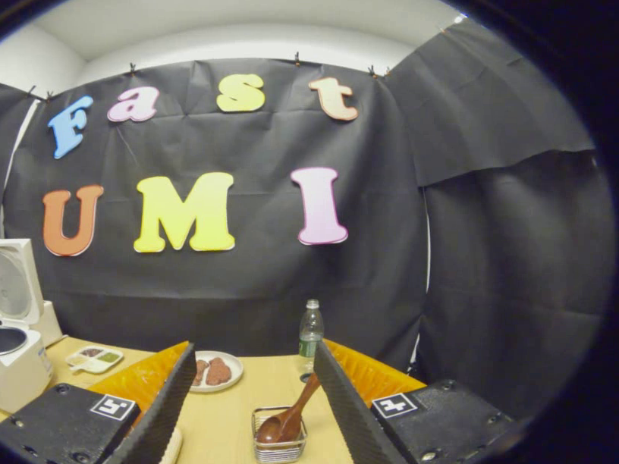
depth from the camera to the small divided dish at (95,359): 38 centimetres.
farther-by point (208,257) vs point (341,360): 61 centimetres.
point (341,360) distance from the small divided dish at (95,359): 72 centimetres.
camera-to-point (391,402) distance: 7 centimetres.
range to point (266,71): 88 centimetres.
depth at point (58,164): 53 centimetres.
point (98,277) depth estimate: 59 centimetres.
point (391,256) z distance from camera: 85 centimetres.
